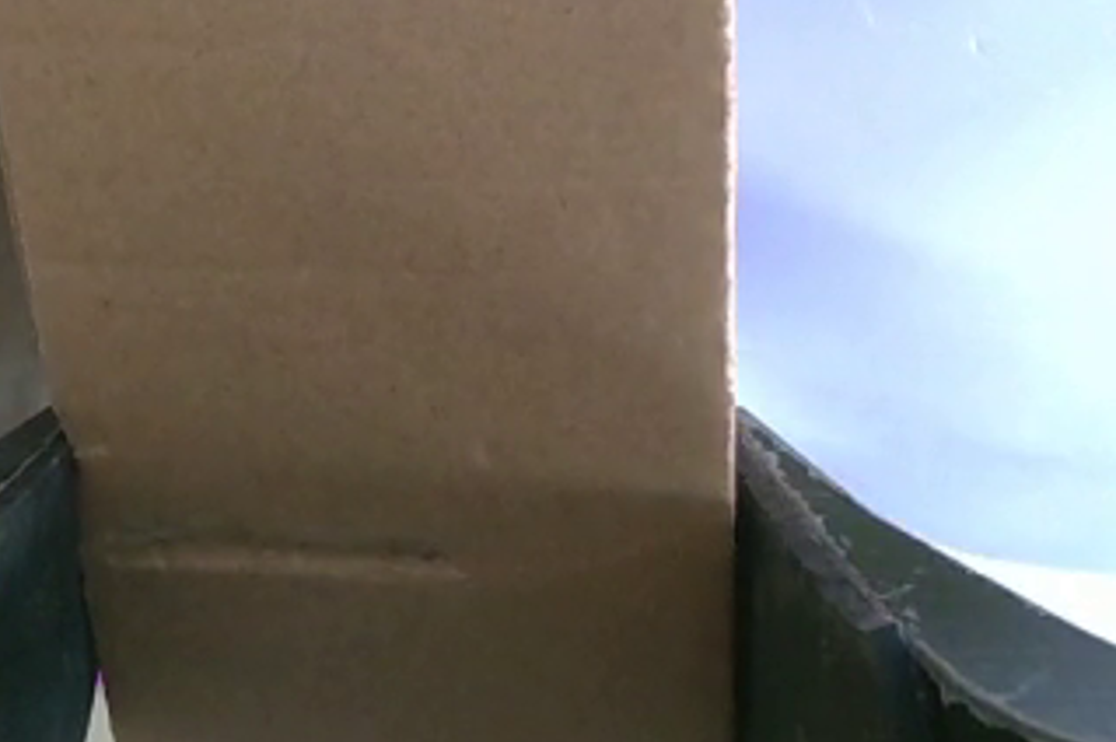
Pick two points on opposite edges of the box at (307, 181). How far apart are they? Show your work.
Physical size ≈ 5.9 cm
Edge pixels: (11, 185), (725, 176)
Size in the image = √((725 - 11)² + (185 - 176)²) = 714 px
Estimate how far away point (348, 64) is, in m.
0.11
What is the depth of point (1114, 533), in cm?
86.4
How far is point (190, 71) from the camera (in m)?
0.11
